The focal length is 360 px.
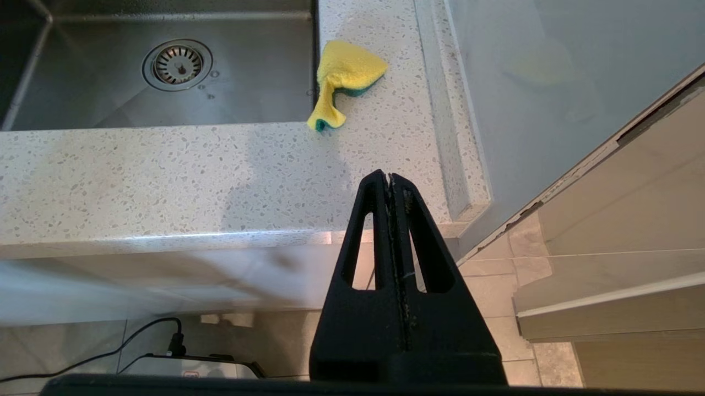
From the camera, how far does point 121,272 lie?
0.371 m

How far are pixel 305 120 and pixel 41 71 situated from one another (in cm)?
45.6

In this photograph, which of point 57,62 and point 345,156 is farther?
point 57,62

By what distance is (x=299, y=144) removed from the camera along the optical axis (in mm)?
314

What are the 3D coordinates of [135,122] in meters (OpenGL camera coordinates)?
(-0.351, 0.124, -0.566)

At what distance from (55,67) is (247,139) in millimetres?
526

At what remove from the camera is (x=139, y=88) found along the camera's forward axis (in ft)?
1.938

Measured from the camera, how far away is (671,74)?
0.135 meters

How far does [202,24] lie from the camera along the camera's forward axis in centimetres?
63.8

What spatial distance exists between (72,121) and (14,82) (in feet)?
0.352

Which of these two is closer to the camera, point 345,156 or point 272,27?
point 345,156

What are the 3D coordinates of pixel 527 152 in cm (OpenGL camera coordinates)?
(11.4, 3.1, -23.0)

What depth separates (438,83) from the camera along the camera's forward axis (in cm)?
32.5

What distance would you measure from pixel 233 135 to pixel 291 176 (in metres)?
0.068

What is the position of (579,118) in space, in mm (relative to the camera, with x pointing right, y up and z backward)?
(119, 42, -184)

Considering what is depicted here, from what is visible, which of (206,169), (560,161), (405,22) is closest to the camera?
(560,161)

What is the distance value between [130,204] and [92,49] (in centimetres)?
49.7

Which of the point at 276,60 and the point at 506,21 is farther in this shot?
the point at 276,60

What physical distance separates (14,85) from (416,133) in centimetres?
65.3

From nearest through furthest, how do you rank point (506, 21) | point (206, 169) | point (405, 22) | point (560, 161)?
1. point (560, 161)
2. point (506, 21)
3. point (206, 169)
4. point (405, 22)

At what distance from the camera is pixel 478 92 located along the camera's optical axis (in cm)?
29.3

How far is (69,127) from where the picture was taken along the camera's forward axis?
1.827 feet

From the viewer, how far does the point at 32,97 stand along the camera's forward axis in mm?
570
